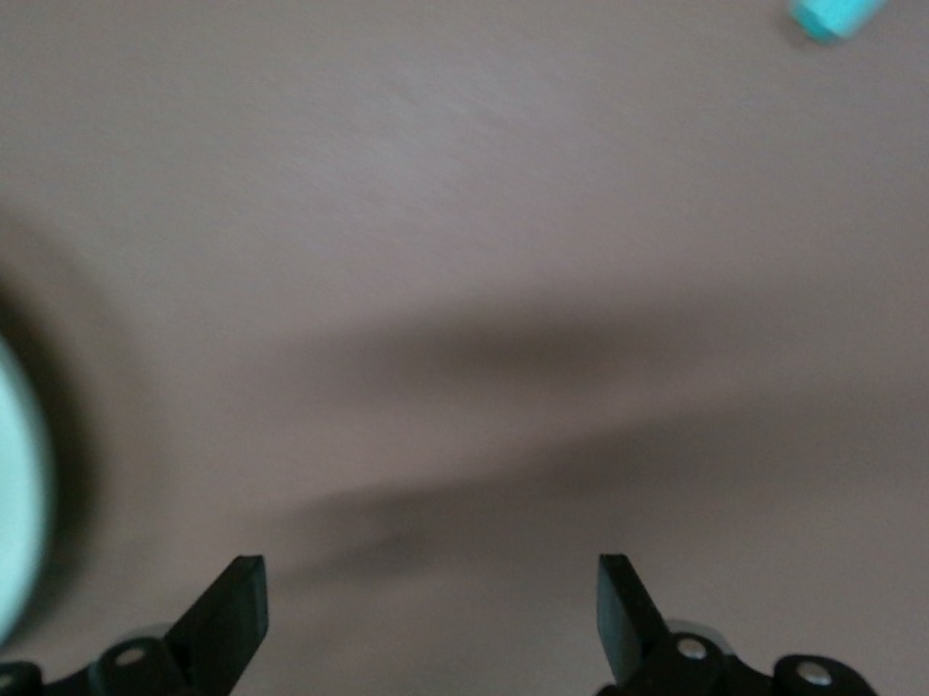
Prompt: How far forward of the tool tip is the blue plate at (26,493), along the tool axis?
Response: about 0.03 metres

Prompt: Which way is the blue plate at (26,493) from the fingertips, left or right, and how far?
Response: left: 0.14 metres

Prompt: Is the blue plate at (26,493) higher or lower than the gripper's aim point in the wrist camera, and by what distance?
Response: up: 0.01 metres

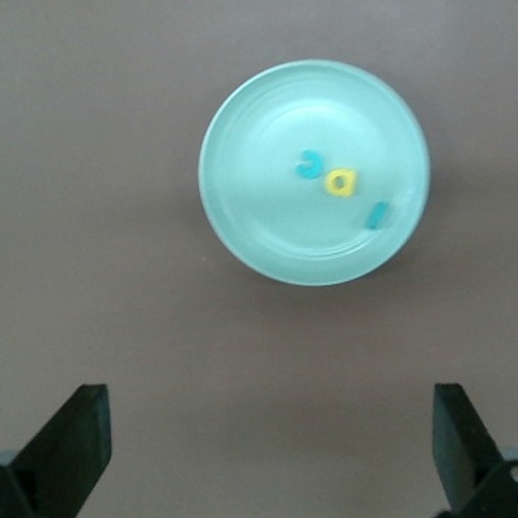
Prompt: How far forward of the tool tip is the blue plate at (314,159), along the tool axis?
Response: about 0.33 metres

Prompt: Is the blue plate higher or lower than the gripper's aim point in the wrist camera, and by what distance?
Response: up: 0.06 metres

